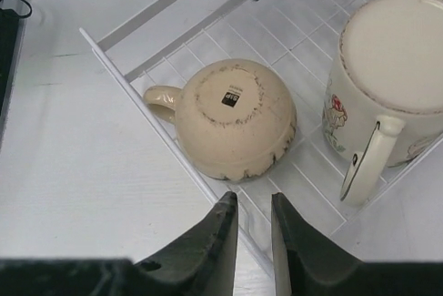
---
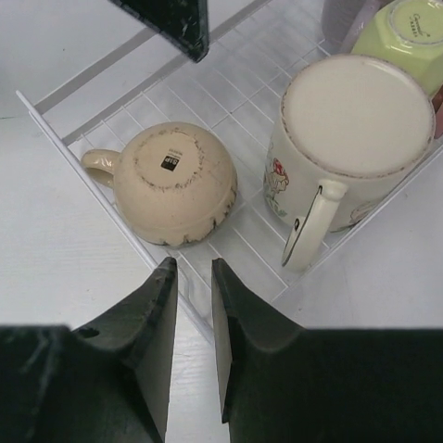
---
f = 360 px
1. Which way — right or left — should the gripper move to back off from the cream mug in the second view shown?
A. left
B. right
A
